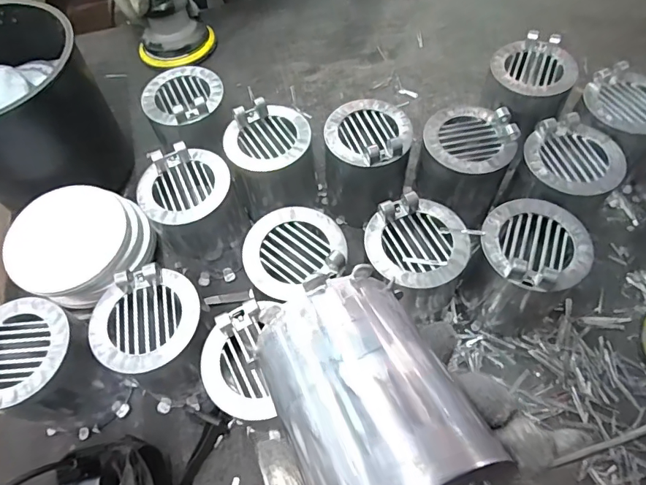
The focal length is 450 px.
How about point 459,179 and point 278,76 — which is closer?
point 459,179

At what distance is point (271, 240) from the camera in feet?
1.286

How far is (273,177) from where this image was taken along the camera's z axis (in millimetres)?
450

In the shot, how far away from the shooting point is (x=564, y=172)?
1.374 ft

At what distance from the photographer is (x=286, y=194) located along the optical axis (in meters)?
0.476

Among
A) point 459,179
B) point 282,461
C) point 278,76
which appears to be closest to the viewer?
point 282,461

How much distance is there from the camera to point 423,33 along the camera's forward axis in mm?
696

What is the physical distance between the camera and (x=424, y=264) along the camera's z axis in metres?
0.377

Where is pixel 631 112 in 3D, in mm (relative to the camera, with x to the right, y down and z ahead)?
(305, -129, 448)

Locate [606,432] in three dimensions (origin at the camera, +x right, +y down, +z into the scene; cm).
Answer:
(25.1, 16.8, 40.2)

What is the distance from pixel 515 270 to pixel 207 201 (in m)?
0.272

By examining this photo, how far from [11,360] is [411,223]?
34.1 centimetres

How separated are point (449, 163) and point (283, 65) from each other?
0.360 meters

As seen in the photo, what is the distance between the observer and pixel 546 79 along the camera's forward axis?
47.9 cm

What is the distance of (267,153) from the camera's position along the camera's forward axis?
1.471 feet

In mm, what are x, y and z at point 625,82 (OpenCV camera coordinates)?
(313, -165, 469)

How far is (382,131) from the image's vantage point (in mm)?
456

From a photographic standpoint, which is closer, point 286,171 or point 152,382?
point 152,382

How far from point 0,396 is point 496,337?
42.6 cm

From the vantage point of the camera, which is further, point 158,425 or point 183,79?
point 183,79

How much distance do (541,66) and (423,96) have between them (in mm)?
170

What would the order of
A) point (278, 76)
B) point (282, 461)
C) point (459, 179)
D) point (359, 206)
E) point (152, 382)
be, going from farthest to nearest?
point (278, 76), point (359, 206), point (459, 179), point (152, 382), point (282, 461)

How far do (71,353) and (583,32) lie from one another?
78.3cm
